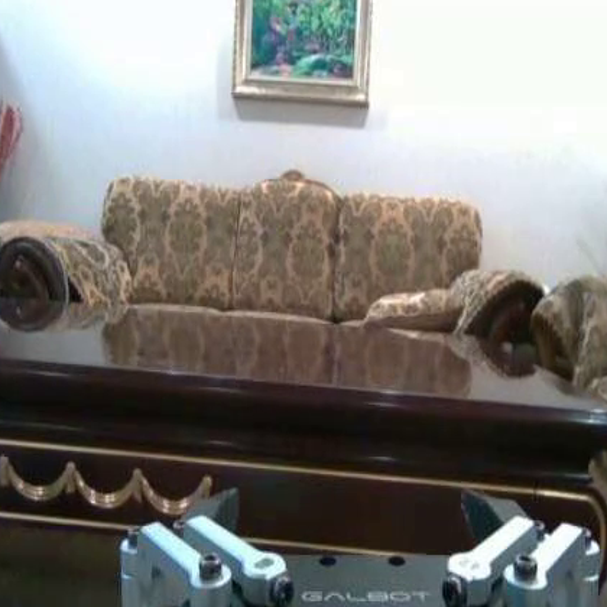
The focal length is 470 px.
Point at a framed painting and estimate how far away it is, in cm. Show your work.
Position in the image: (302, 44)
Opposite edges: (235, 46), (369, 50)
Apparent size = √((369 - 235)² + (50 - 46)²) = 134 px
Actual size ≈ 76.3 cm
Distance from the camera = focal length × actual size / apparent size = 470 × 76.3 / 134 = 267.6 cm
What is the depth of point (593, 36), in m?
2.607
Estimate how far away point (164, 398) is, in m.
0.718
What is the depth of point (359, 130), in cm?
270.7
